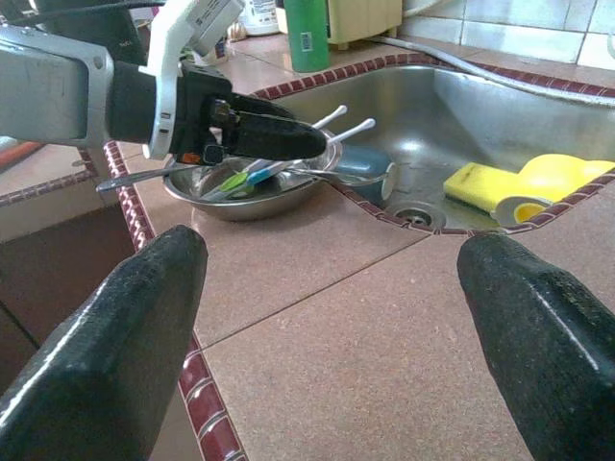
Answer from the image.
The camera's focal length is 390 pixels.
measured depth of the spot at (402,172): 637 mm.
the spot at (522,416) camera depth: 75 mm.
point-to-point distance the spot at (369,18)–the spot at (522,416): 705 mm.
how much farther the spot at (369,18) is than the spot at (331,333): 456 mm.
larger camera distance the spot at (289,161) or the spot at (168,79): The spot at (289,161).
the spot at (188,225) camera depth: 303 mm.
